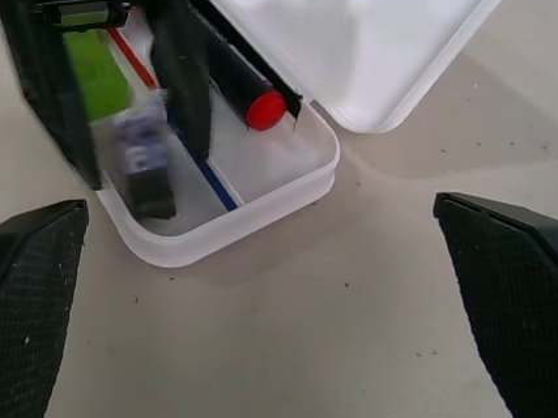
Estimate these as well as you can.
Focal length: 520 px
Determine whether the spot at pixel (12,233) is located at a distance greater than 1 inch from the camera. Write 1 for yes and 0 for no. 1
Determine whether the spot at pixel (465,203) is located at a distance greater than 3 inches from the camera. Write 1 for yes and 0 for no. 1
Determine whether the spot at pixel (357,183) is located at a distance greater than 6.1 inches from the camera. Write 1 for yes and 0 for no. 1
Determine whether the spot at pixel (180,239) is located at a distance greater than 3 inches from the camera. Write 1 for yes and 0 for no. 1
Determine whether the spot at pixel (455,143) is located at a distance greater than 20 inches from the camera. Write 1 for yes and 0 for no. 0
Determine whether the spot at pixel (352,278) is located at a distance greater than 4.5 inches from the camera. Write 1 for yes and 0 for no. 1
